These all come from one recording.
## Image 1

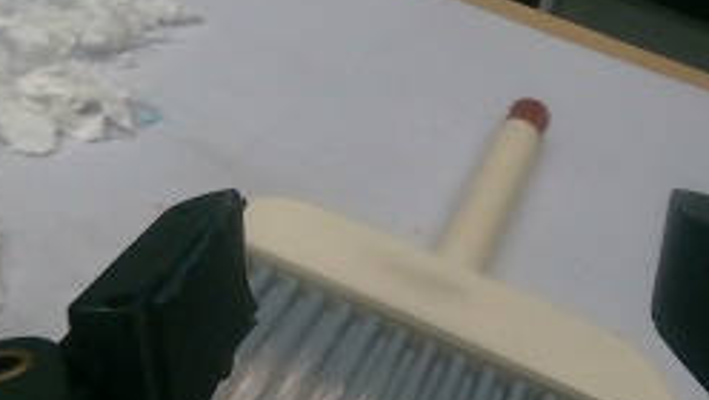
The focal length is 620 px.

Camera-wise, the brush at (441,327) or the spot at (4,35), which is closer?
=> the brush at (441,327)
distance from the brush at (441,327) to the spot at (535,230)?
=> approx. 9.8cm
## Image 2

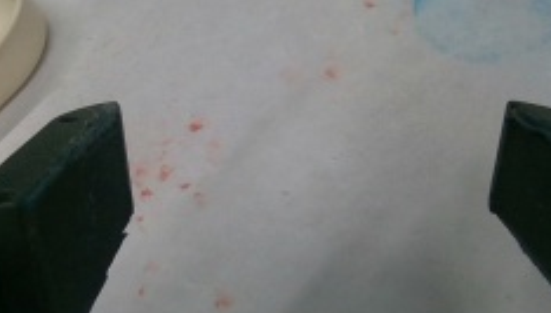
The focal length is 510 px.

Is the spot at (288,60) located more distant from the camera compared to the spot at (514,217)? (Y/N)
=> Y
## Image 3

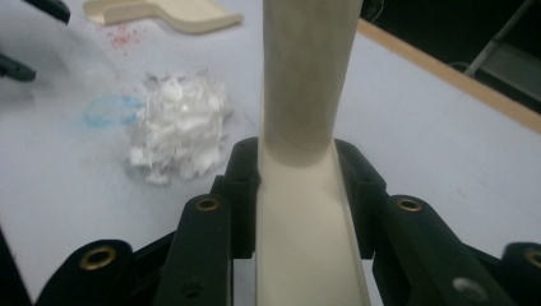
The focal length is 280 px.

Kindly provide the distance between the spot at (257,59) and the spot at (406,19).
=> approx. 160.9cm
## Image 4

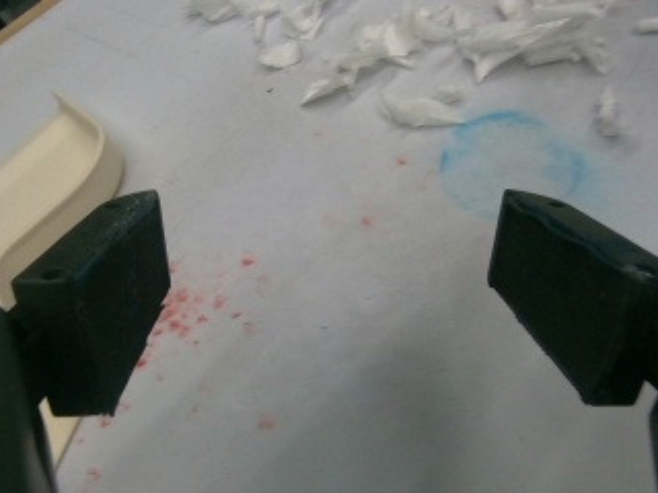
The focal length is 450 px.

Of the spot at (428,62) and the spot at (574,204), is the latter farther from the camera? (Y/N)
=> N
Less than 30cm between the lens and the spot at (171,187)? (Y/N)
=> Y
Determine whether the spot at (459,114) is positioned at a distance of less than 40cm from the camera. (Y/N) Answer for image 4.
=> Y
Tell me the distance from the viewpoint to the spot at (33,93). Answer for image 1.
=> approx. 28.7cm
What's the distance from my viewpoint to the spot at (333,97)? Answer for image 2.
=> approx. 15.4cm
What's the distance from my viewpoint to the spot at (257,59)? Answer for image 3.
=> approx. 36.2cm
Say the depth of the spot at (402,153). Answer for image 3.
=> approx. 29.1cm
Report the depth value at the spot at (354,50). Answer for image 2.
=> approx. 16.1cm
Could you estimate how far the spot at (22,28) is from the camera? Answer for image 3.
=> approx. 32.9cm
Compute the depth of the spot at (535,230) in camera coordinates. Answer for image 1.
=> approx. 27.0cm
